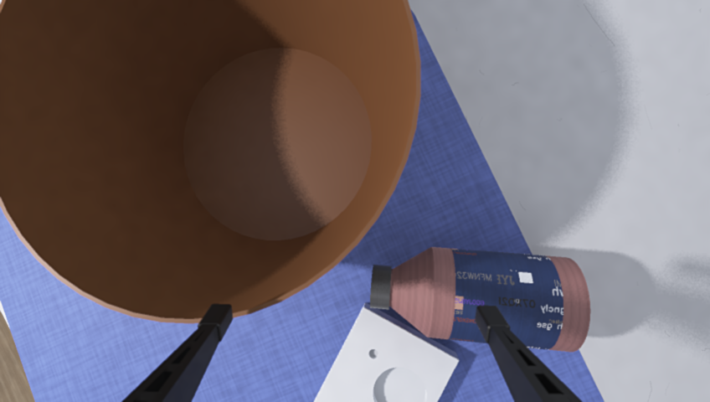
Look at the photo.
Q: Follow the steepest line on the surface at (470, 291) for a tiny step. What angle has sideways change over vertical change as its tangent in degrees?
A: 75 degrees
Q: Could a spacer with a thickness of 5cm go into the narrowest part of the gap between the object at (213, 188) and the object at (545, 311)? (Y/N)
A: N
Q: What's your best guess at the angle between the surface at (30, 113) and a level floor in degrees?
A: 83 degrees
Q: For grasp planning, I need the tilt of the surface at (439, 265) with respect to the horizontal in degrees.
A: 44 degrees
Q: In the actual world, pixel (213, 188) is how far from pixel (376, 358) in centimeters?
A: 19cm
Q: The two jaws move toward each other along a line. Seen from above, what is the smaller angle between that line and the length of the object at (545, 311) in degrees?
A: 4 degrees
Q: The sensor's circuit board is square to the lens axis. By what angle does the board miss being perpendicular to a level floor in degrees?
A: 83 degrees
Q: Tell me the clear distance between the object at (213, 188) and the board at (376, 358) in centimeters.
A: 6cm
